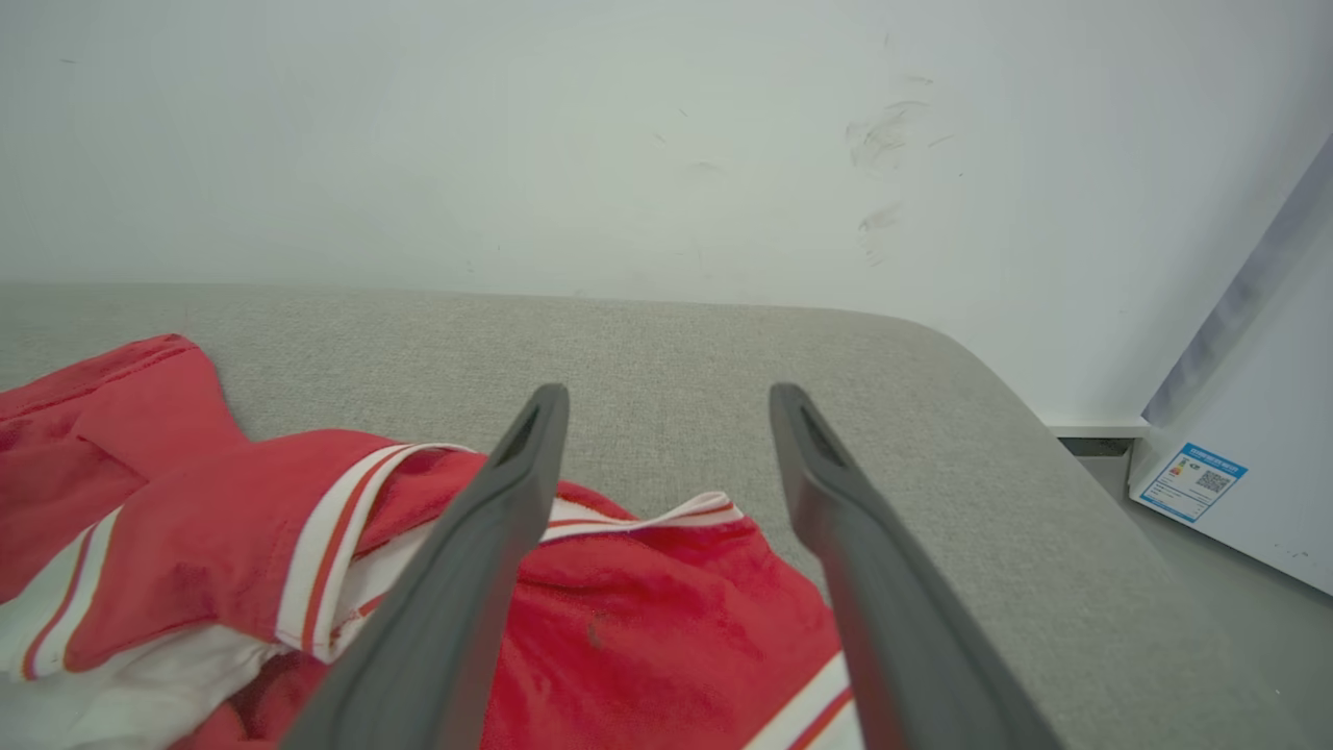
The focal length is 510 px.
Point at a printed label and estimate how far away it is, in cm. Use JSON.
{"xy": [1201, 475], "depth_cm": 64.6}
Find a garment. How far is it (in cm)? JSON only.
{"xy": [205, 548], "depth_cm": 14.5}
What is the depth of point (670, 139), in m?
0.529
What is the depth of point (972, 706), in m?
0.053
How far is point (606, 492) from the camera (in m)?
0.243
